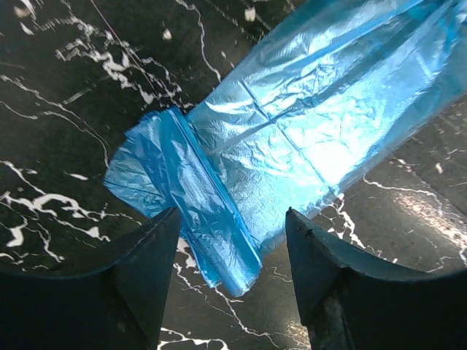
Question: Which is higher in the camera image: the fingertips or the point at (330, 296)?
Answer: The fingertips are higher in the camera image.

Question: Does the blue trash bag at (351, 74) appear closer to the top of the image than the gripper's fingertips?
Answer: Yes.

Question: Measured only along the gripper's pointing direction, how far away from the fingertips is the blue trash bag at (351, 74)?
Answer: Looks like 8.2 centimetres.

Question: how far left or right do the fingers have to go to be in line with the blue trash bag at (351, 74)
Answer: 7.4 centimetres to the right, more or less.

